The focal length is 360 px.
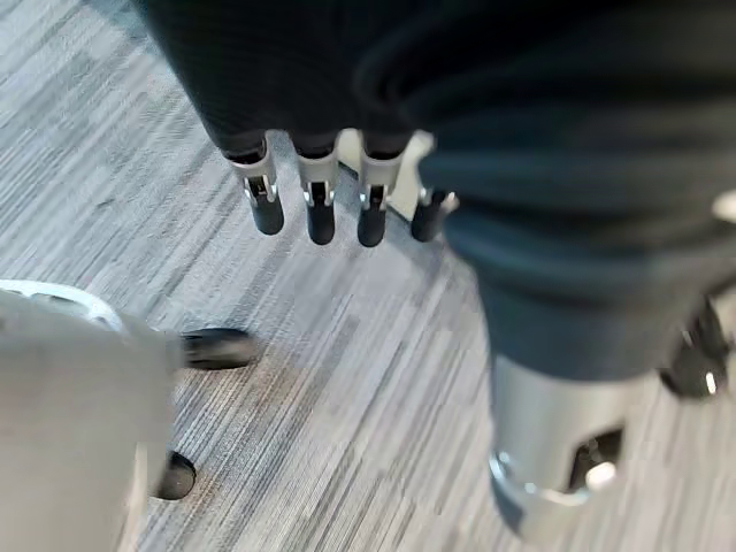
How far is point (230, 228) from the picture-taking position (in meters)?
0.615

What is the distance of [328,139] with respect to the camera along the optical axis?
0.126 m

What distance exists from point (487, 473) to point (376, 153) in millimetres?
791

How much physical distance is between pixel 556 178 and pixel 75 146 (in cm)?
73.5

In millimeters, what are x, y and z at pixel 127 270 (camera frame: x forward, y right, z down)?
(560, -382, -41)

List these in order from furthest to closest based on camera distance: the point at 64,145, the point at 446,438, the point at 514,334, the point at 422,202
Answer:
the point at 446,438 → the point at 64,145 → the point at 422,202 → the point at 514,334

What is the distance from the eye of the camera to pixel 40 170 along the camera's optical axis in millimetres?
537

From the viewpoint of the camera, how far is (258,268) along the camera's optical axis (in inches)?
24.52

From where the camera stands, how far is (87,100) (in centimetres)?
56.7

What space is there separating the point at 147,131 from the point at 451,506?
87.2cm

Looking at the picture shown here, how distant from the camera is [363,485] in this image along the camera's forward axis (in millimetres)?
652

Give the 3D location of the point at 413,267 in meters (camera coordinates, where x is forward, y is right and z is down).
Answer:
(0.734, 0.079, -0.061)

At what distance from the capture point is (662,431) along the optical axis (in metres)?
1.033

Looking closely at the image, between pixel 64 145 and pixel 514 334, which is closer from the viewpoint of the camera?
pixel 514 334

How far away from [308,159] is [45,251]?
591 mm

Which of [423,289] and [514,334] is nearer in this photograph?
[514,334]

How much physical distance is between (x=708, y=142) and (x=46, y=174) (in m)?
0.745

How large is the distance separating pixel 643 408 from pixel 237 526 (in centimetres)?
105.7

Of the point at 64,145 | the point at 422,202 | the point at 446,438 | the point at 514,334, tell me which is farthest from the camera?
the point at 446,438

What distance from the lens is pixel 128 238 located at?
22.25 inches

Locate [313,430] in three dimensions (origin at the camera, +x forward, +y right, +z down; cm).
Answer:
(62.7, -10.7, 23.2)

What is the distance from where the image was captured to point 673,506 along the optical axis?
102.7cm

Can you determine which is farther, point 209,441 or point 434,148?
point 209,441
